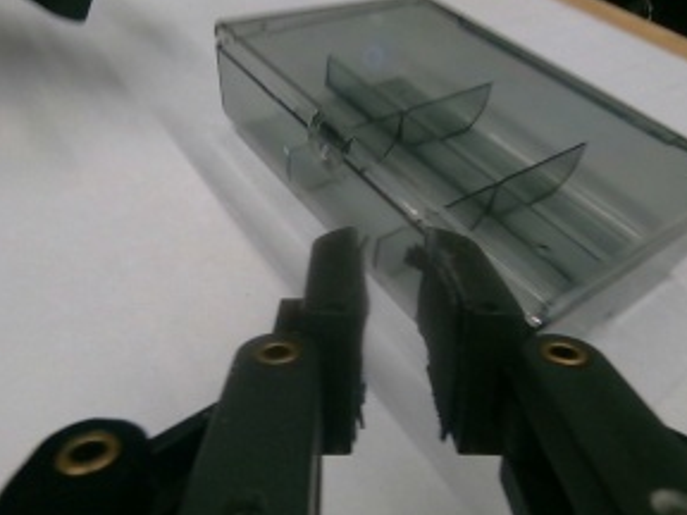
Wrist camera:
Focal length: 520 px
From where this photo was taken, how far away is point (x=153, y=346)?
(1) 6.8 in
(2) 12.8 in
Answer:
1
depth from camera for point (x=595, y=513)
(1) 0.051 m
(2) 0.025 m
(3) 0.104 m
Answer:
1
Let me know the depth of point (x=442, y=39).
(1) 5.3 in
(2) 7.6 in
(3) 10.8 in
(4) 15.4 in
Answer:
3
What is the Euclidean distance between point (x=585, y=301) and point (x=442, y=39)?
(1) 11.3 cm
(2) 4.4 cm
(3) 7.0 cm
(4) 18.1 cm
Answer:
4
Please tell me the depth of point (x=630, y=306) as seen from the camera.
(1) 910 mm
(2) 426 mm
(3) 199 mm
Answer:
3
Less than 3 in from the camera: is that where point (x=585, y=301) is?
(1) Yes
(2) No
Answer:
2
